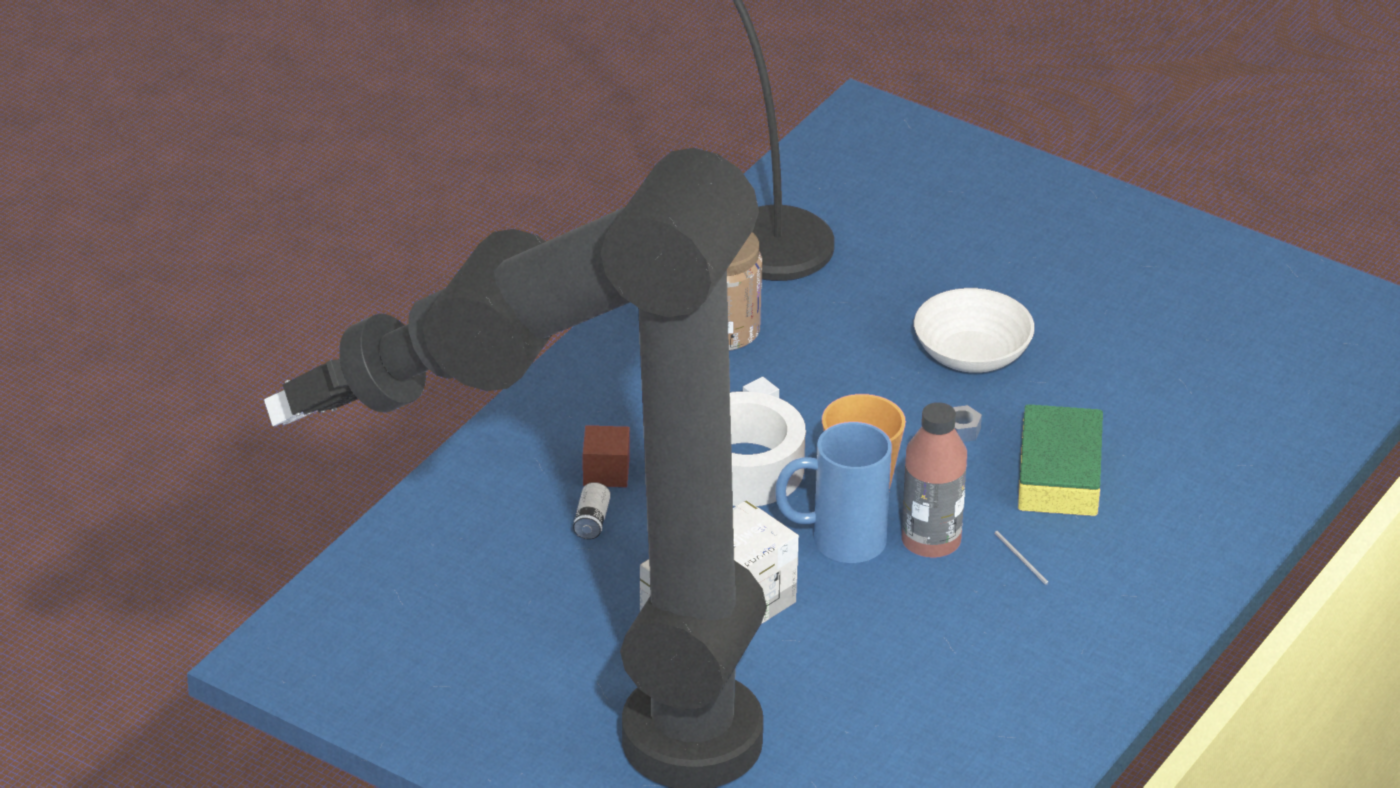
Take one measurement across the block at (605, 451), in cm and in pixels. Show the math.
True size ≈ 5.4 cm
Opposite edges: (604, 485), (607, 426)
Apparent size = √((607 - 604)² + (485 - 426)²) = 59 px
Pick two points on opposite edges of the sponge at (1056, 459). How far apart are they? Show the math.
True size ≈ 7.2 cm
Opposite edges: (1021, 457), (1100, 462)
Apparent size = √((1100 - 1021)² + (462 - 457)²) = 79 px
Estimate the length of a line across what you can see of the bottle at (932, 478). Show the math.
True size ≈ 5.3 cm
Opposite edges: (905, 477), (964, 481)
Apparent size = √((964 - 905)² + (481 - 477)²) = 59 px
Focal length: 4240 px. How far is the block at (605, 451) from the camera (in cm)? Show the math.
Distance from the camera = focal length · true size / apparent size = 4240 · 5.4 / 59 = 388.1 cm
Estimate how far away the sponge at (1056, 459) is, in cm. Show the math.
Distance from the camera = focal length · true size / apparent size = 4240 · 7.2 / 79 = 386.4 cm
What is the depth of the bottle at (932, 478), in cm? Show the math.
Distance from the camera = focal length · true size / apparent size = 4240 · 5.3 / 59 = 380.9 cm
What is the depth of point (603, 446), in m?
3.89
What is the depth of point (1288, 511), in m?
3.90
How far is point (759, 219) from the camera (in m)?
4.21
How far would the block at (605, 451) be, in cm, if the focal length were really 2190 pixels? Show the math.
Distance from the camera = focal length · true size / apparent size = 2190 · 5.4 / 59 = 200.4 cm
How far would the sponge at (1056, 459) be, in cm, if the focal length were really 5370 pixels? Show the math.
Distance from the camera = focal length · true size / apparent size = 5370 · 7.2 / 79 = 489.4 cm
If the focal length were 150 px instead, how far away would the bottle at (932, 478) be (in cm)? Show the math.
Distance from the camera = focal length · true size / apparent size = 150 · 5.3 / 59 = 13.5 cm
